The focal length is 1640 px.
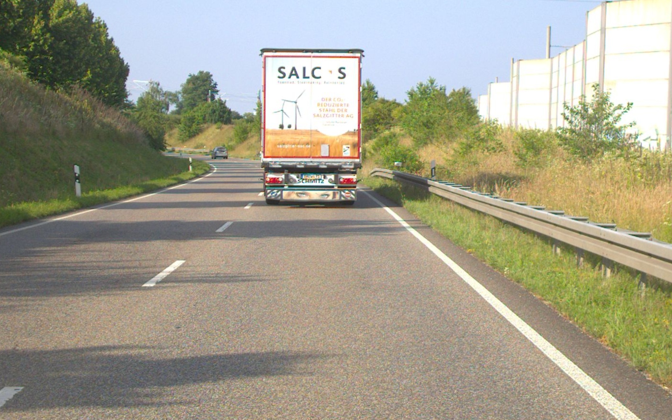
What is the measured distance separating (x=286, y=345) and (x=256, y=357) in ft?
2.29

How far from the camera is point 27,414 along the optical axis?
9266 millimetres

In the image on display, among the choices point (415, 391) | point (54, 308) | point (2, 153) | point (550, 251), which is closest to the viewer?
point (415, 391)

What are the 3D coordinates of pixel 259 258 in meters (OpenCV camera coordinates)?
(-1.02, 0.65, 22.12)

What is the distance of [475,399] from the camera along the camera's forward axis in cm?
993

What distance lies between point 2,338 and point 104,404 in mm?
3388

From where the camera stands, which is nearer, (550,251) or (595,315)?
(595,315)

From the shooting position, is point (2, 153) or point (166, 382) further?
point (2, 153)

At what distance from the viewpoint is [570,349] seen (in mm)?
12493

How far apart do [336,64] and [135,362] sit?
1172 inches

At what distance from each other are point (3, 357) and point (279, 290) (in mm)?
5914

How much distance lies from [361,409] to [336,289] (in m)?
7.74

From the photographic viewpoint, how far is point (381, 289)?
57.0 feet

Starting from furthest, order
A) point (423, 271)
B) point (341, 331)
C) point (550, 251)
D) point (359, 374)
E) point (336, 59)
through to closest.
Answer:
1. point (336, 59)
2. point (550, 251)
3. point (423, 271)
4. point (341, 331)
5. point (359, 374)

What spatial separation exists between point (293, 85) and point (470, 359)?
1158 inches

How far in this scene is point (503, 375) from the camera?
1107 cm

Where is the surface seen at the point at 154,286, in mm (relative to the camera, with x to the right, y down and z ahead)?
(-1939, 810, 17581)

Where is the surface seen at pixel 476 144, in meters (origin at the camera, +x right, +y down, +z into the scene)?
(6.09, -2.82, 71.03)

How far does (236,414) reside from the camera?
30.7ft

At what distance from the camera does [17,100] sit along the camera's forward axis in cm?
6717

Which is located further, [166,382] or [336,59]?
[336,59]

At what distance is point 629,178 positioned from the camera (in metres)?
31.8

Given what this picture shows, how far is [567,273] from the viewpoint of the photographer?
18378 mm
